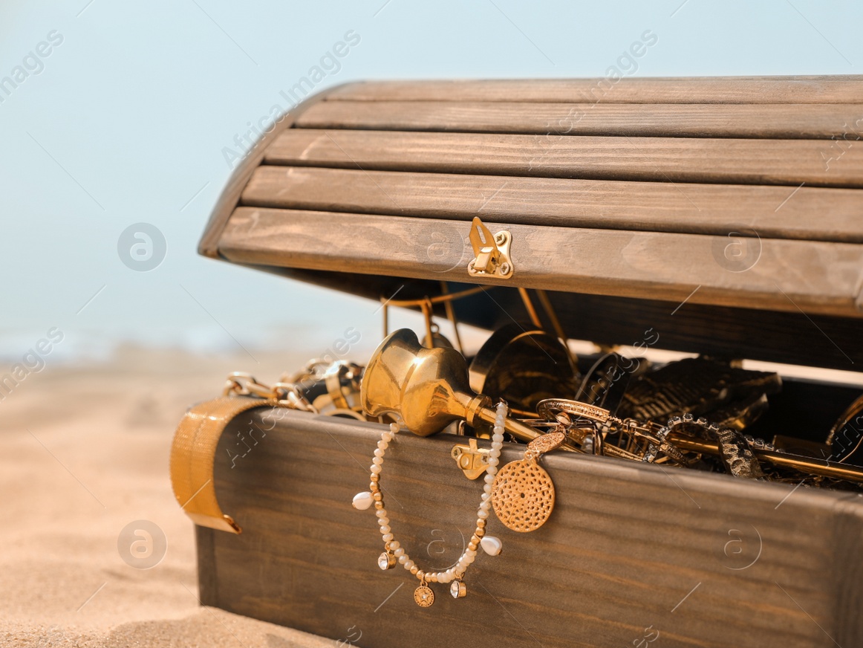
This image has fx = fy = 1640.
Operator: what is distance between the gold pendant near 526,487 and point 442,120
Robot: 7.6 in
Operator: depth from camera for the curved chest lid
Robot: 23.9 in
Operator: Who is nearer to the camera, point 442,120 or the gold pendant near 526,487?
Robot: the gold pendant near 526,487
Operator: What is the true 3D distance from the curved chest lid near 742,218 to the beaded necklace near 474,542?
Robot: 6.3 in
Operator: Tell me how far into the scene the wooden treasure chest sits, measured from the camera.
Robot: 23.4 in
